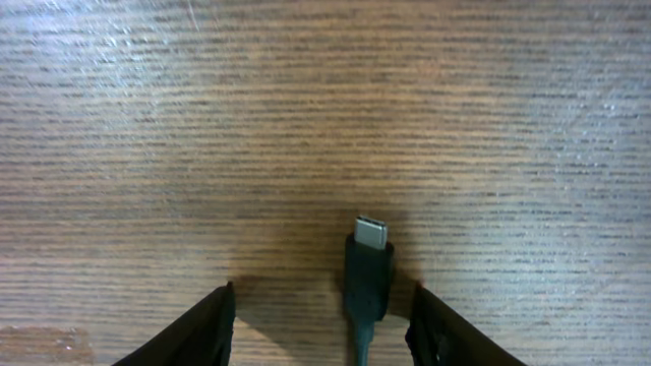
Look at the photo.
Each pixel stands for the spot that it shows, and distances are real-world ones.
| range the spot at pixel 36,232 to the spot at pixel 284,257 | 2.8 inches |
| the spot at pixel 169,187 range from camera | 3.3 inches |
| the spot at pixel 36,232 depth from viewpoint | 3.6 inches |
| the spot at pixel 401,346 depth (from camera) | 4.0 inches |
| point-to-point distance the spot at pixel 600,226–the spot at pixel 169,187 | 4.3 inches |
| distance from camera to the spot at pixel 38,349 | 4.3 inches |
